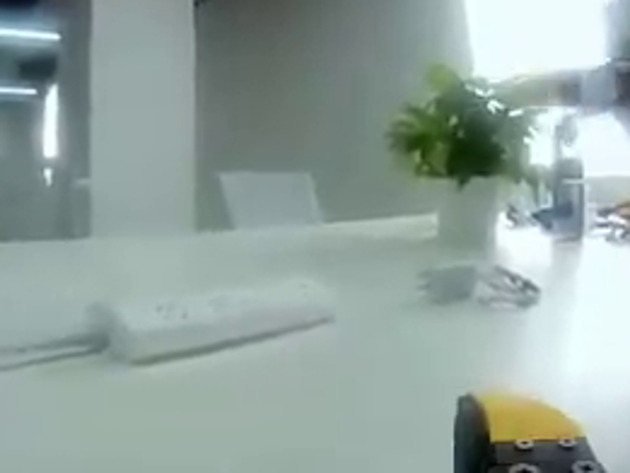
[INFO] distance from camera to point [508, 59]: 2.26 meters
[INFO] measured distance point [351, 27] to point [508, 59]: 1.05 meters
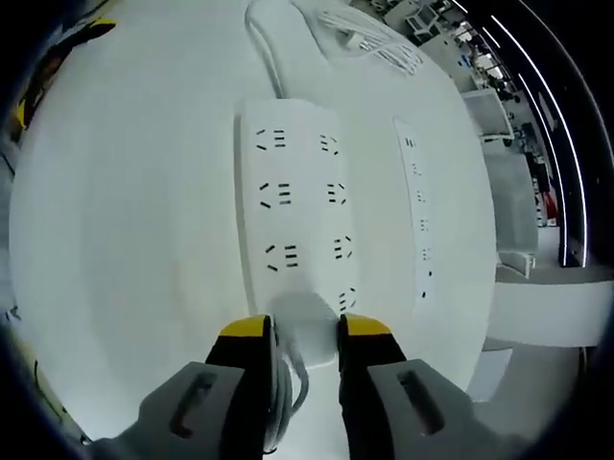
[INFO] distance from camera to point [184, 315]: 0.13 meters
[INFO] measured distance point [316, 199] to point [202, 232]: 0.09 meters
